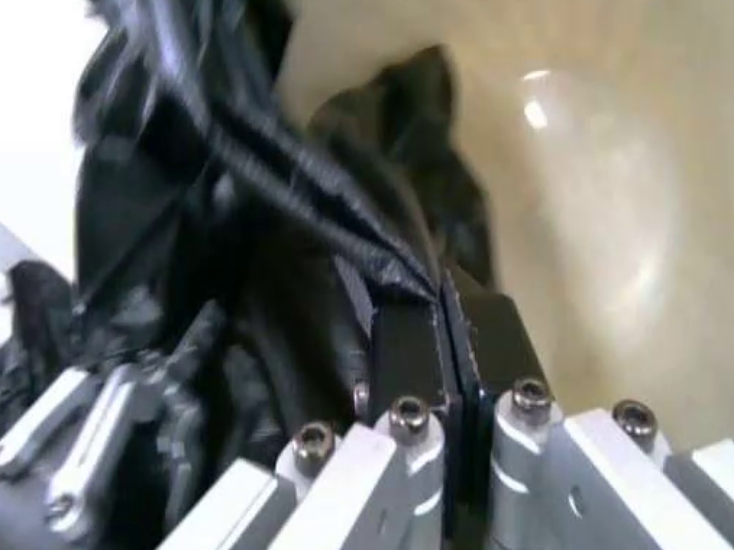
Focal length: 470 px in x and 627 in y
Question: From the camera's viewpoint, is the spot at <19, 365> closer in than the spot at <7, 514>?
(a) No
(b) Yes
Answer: a

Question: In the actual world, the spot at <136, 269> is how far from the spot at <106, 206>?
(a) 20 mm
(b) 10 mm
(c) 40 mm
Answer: a

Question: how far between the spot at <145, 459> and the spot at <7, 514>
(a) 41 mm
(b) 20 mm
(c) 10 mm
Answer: a

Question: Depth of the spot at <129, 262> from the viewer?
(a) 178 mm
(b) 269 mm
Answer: a

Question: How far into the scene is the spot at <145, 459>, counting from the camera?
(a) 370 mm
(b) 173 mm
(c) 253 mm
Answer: b

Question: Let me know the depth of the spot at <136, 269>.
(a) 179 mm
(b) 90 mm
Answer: a

